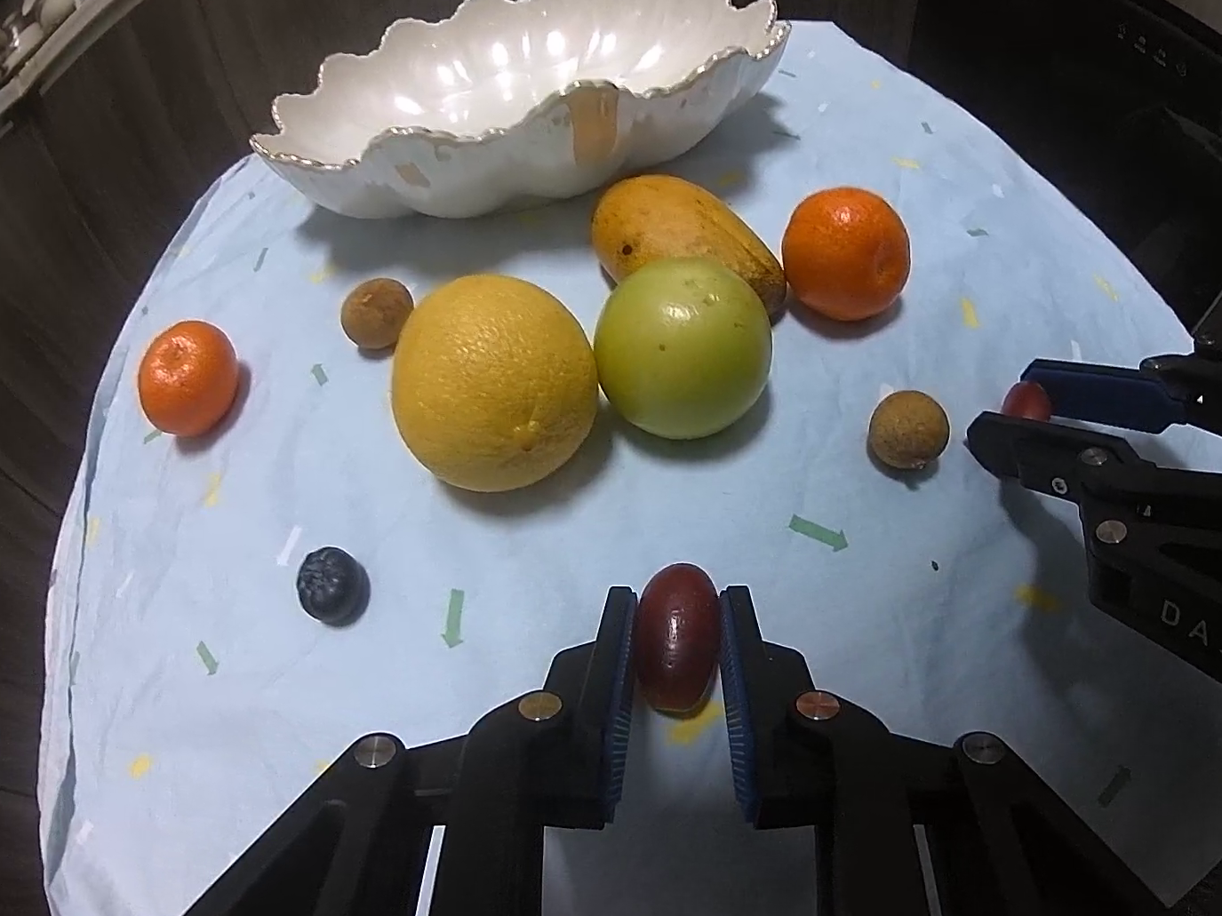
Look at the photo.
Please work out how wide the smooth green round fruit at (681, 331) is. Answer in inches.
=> 1.8 in
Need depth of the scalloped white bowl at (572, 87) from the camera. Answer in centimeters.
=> 14.0 cm
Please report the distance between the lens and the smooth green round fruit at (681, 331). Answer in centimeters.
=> 12.4 cm
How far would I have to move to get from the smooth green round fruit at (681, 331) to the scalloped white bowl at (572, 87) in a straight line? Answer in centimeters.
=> 9.6 cm
